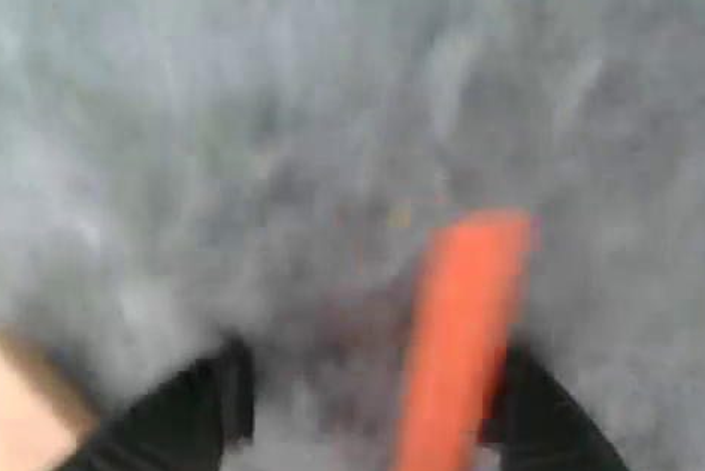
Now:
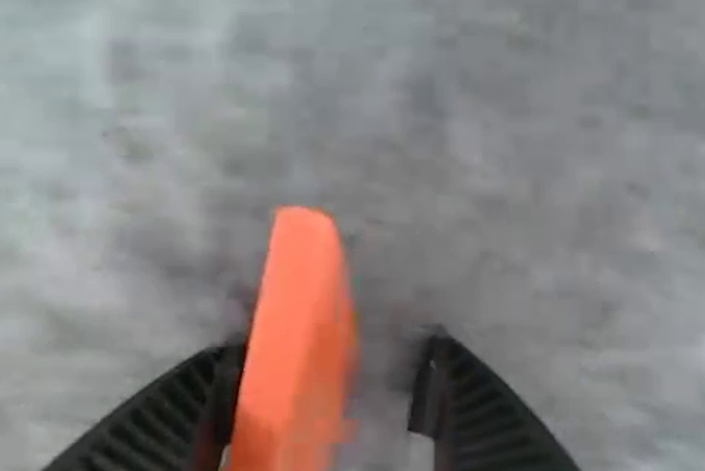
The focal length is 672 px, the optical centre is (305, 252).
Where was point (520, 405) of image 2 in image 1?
on the gripper
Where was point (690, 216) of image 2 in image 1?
out of view
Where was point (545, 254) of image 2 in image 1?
out of view
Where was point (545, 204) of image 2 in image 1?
out of view
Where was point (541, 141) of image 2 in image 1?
out of view
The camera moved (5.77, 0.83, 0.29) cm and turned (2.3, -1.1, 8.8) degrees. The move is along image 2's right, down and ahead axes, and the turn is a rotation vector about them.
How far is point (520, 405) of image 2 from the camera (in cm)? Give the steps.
Same point in image 1: it moves with the camera, so can't triangulate
Depth by eye: about 10.4 cm
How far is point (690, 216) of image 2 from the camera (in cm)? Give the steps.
Same point in image 1: out of view, so can't triangulate
Depth by eye: about 11.4 cm
